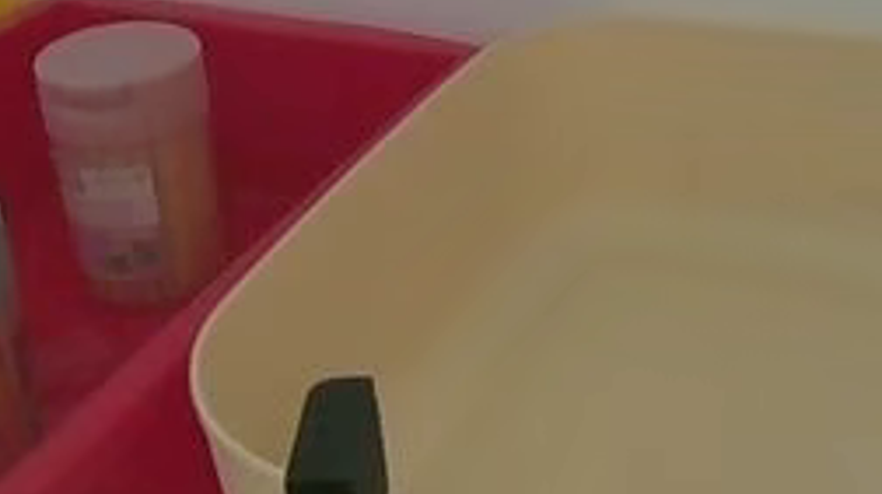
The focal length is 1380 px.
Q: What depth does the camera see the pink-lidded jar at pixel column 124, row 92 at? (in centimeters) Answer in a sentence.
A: The camera is separated from the pink-lidded jar at pixel column 124, row 92 by 40.9 cm.
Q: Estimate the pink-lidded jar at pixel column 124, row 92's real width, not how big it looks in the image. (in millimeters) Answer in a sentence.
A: From the image, the width of the pink-lidded jar at pixel column 124, row 92 is estimated at 45 mm.
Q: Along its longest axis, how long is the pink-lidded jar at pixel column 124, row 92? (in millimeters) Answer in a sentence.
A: The actual length of the pink-lidded jar at pixel column 124, row 92 is close to 89 mm.
